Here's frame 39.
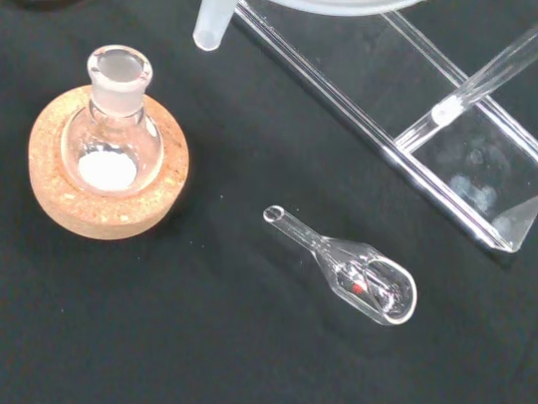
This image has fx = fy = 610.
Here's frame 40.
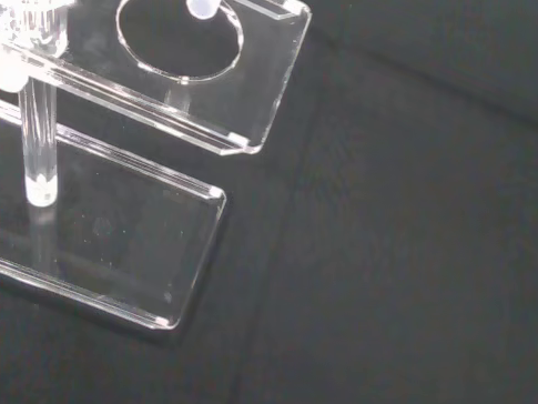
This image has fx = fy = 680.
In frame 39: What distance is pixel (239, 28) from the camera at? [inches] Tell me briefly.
Around 16.1 in.
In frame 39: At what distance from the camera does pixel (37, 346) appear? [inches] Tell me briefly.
Depth: 11.9 in.
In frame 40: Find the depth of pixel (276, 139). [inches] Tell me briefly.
18.6 in from the camera.
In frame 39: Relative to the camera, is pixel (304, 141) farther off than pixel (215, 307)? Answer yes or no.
Yes
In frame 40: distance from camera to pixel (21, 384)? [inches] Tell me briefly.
14.1 in.
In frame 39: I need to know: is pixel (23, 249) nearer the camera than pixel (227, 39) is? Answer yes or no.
Yes
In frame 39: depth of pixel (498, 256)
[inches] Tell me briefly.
About 16.6 in from the camera.
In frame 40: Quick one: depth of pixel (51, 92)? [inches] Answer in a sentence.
I'd say 12.2 in.
